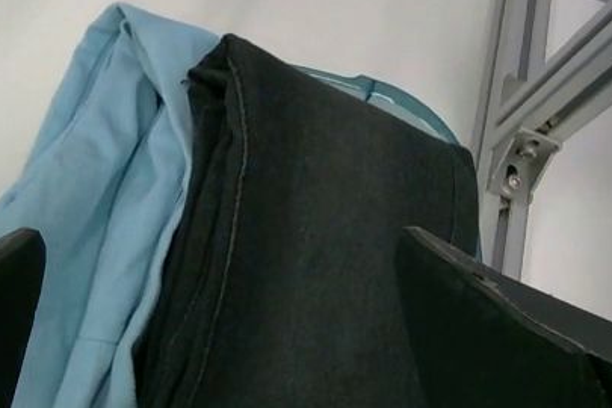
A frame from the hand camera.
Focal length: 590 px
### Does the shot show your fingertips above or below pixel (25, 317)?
above

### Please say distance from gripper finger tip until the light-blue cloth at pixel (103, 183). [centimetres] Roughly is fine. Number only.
18

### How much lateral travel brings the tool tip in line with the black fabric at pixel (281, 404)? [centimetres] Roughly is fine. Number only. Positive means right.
3

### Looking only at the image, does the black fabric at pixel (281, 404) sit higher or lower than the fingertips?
lower

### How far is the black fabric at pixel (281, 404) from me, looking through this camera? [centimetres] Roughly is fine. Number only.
28

